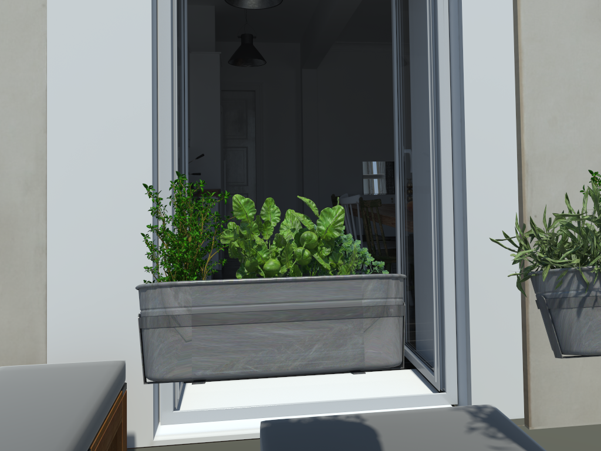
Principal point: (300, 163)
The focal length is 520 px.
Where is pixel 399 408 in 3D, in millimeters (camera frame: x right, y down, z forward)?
(402, 993, 2100)

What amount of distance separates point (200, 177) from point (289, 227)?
4693mm

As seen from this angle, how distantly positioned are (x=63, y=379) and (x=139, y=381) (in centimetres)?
40

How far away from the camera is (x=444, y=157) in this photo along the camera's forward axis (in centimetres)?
216

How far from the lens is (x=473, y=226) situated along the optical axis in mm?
2044

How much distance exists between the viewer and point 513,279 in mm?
2055

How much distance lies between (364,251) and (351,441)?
469mm

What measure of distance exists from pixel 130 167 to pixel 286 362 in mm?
1233

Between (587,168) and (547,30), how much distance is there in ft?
1.83

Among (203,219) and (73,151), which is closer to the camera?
(203,219)

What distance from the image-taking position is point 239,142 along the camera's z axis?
7.95m

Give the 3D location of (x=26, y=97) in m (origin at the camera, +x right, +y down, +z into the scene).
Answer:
(-0.93, -0.23, 1.76)

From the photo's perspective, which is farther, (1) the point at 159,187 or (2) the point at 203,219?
(1) the point at 159,187

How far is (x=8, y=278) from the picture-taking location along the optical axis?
5.69 ft

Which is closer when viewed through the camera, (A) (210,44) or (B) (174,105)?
(B) (174,105)

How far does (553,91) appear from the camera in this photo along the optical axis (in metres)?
2.01

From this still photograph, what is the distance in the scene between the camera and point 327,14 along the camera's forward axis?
225 inches

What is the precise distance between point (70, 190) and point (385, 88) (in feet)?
22.5

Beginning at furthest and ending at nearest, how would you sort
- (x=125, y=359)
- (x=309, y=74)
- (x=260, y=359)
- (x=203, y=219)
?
(x=309, y=74) → (x=125, y=359) → (x=203, y=219) → (x=260, y=359)

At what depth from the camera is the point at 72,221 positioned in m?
1.85

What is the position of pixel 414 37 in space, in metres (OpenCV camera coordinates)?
(2.78, -3.07, 12.59)

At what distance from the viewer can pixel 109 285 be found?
1862mm

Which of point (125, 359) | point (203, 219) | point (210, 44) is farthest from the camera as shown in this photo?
point (210, 44)
